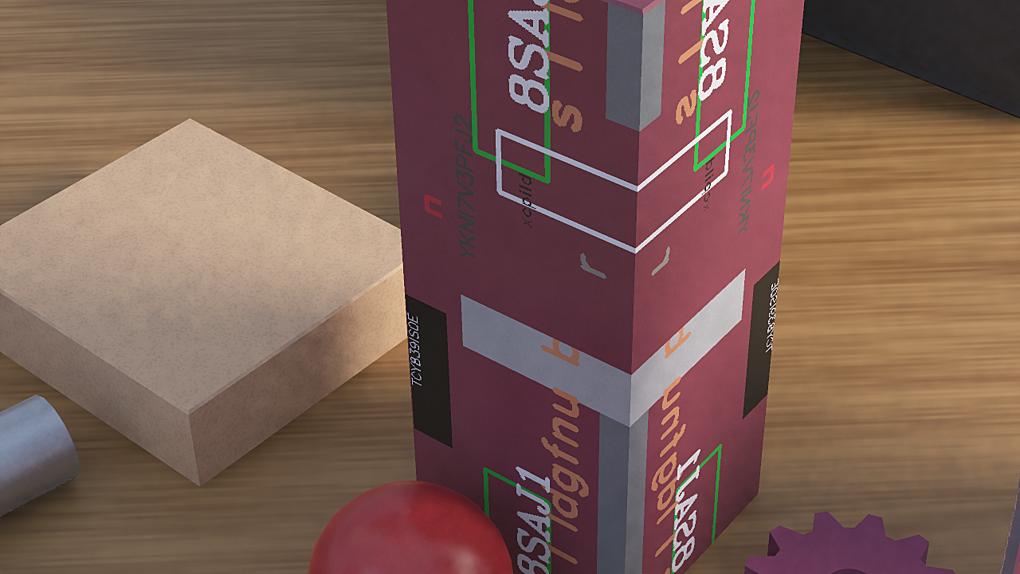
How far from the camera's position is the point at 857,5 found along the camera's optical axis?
712 mm

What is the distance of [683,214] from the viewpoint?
0.436 meters

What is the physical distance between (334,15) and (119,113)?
0.103 meters

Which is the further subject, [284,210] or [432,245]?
[284,210]

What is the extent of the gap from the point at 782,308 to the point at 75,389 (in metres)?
0.226

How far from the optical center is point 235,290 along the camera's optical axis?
22.72 inches

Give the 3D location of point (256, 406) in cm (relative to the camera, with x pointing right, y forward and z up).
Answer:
(-7.5, 55.7, -3.5)

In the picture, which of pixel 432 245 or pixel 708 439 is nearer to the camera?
pixel 432 245

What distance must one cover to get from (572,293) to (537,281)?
0.034 ft

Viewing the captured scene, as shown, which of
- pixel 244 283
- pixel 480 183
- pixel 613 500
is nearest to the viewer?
pixel 480 183

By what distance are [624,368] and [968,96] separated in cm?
31.1

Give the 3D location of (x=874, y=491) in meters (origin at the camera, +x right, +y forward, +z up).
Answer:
(0.106, 0.548, -0.059)

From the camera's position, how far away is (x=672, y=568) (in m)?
0.514

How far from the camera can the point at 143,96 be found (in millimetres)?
719

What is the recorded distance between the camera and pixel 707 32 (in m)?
0.411

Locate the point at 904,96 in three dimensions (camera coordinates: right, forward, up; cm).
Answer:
(14.8, 71.1, 7.2)

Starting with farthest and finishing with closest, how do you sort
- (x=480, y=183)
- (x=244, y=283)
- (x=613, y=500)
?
(x=244, y=283) → (x=613, y=500) → (x=480, y=183)

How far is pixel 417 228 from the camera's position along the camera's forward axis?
1.535 feet

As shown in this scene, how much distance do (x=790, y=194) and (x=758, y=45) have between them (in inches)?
9.21

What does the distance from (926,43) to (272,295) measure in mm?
276

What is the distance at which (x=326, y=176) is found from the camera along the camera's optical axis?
0.676 metres

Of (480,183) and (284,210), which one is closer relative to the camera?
(480,183)

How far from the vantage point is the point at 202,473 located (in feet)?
1.805
